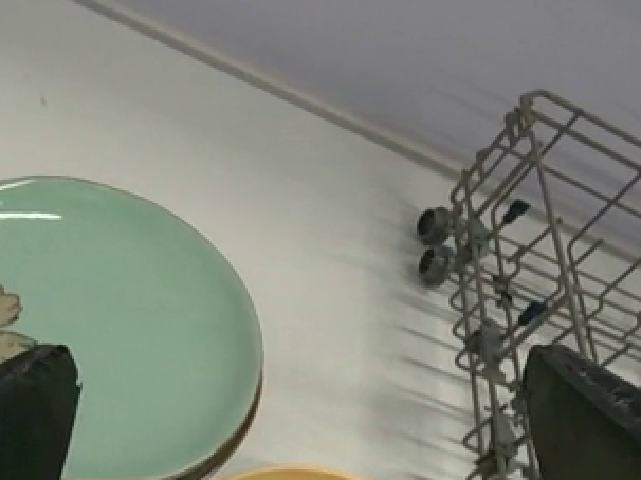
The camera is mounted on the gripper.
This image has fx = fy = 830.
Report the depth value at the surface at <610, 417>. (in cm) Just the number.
10
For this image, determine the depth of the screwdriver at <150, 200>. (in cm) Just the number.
not in frame
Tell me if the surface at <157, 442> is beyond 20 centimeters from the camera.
yes
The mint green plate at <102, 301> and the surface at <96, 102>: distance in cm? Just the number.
21
